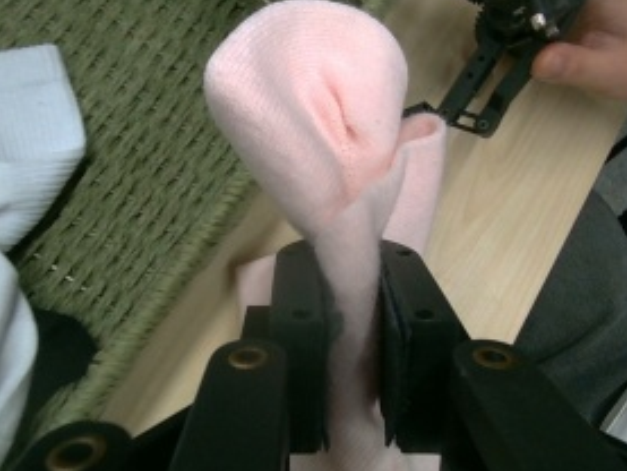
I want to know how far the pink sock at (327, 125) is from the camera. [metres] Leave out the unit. 0.089
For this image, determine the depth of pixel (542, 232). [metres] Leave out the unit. 0.344
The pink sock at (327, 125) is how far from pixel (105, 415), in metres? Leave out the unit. 0.217
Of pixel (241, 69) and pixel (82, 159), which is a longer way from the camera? pixel (82, 159)
